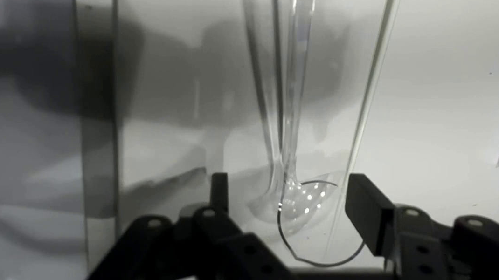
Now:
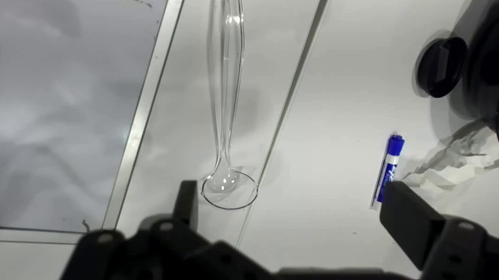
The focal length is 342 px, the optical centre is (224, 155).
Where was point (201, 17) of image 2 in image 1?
out of view
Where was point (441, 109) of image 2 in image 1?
out of view
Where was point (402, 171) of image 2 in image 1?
out of view
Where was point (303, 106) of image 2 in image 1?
[406, 35]
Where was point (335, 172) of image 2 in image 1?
[453, 130]
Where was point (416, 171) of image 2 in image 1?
out of view
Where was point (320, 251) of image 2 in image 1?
hidden
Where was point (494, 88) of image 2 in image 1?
out of view
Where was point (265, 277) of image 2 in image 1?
on the gripper
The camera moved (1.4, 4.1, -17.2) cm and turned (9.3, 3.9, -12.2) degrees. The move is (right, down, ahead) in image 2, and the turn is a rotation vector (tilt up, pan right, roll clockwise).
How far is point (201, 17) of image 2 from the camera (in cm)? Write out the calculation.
Same point in image 1: out of view, so can't triangulate
Estimated depth ≈ 30.2 cm
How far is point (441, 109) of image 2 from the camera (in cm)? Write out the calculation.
Same point in image 1: out of view, so can't triangulate
Estimated depth ≈ 52.3 cm
